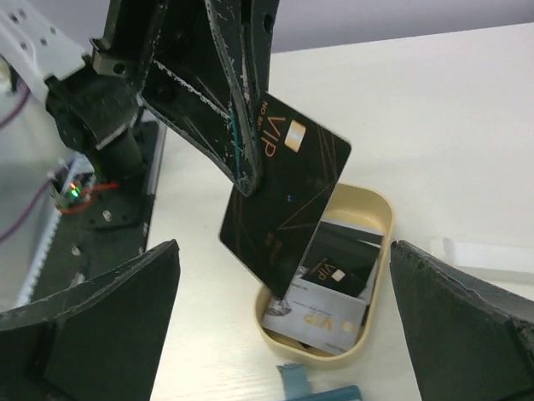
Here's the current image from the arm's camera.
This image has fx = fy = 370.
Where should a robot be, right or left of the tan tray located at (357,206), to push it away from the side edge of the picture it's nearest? right
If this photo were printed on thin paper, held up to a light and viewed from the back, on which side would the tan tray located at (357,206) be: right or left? left
